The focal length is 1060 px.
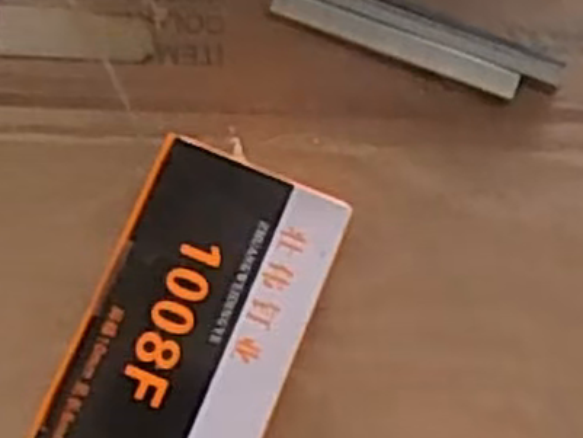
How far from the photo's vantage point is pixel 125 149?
0.358 metres

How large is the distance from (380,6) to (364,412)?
0.139 metres

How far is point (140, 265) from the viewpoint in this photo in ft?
1.031

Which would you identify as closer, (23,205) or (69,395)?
(69,395)

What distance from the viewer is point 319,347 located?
342 millimetres

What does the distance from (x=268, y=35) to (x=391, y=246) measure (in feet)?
0.278

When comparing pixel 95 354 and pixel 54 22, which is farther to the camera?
pixel 54 22

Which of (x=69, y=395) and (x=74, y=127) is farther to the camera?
(x=74, y=127)

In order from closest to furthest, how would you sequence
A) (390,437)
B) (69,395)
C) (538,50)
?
(69,395), (390,437), (538,50)

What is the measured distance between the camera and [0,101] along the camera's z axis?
358 mm

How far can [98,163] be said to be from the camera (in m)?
0.357

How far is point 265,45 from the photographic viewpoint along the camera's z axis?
0.364m

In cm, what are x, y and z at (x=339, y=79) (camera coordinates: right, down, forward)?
(1.7, -4.8, 36.4)

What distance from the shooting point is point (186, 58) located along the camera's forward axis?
14.37 inches

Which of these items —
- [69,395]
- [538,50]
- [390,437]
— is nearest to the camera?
[69,395]

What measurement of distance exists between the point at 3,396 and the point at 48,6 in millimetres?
135

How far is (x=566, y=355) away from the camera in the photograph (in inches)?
13.60

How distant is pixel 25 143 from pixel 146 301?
81mm

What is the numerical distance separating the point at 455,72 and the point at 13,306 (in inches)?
6.61

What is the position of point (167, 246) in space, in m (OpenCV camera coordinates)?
(-0.037, 0.008, 0.317)

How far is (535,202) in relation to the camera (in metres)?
0.359

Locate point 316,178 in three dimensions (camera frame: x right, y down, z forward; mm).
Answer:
(8, -14, 358)
